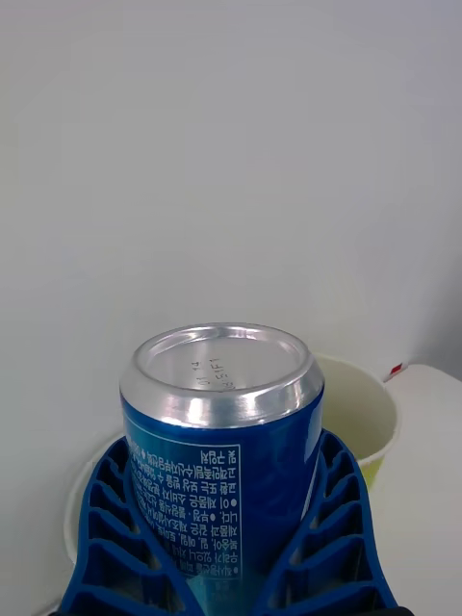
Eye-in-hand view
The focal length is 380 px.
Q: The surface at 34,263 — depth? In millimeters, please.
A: It's about 326 millimeters away.
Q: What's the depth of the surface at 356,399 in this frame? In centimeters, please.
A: It's roughly 53.9 centimeters from the lens.
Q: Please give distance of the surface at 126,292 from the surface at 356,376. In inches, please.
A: Roughly 13.6 inches.
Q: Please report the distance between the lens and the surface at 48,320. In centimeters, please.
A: It's 35.4 centimeters away.
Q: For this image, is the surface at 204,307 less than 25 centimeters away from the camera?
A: no
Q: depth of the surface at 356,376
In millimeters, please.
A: Estimated at 541 millimeters.
